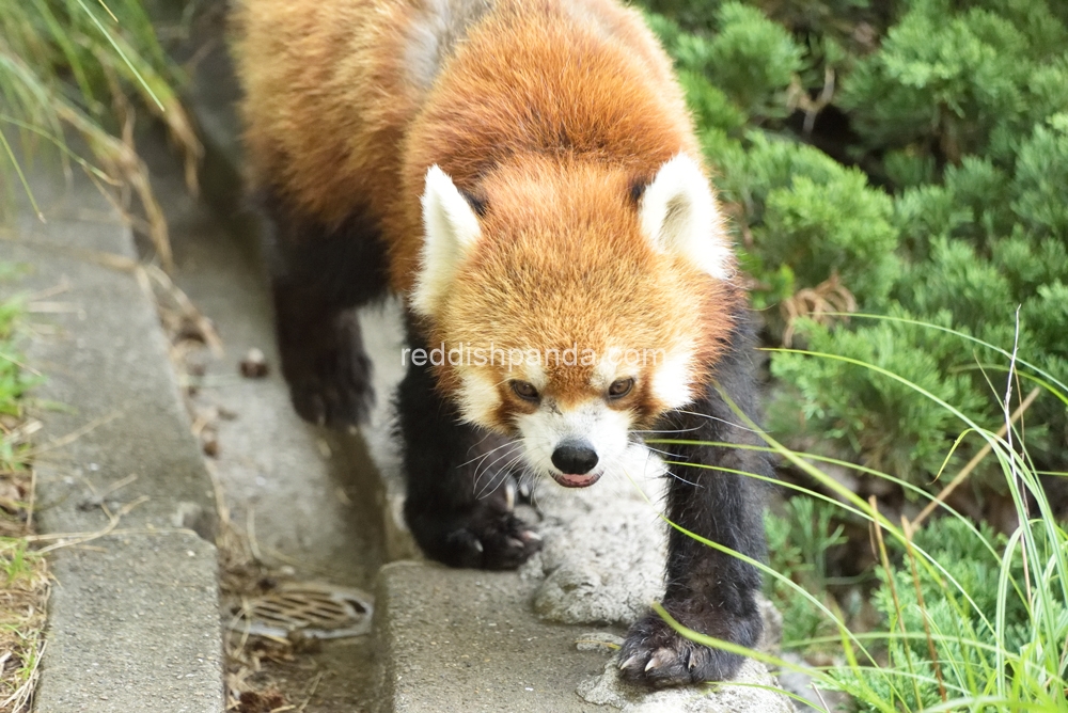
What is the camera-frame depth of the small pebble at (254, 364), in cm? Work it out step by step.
Opposite edges: (254, 347), (254, 378)
True size across the view ~ 13.4 cm
Size in pixels = 378 - 347 = 31 px
Focal length ~ 1040 px
Distance from the camera = focal length * true size / size in pixels = 1040 * 13.4 / 31 = 449.5 cm
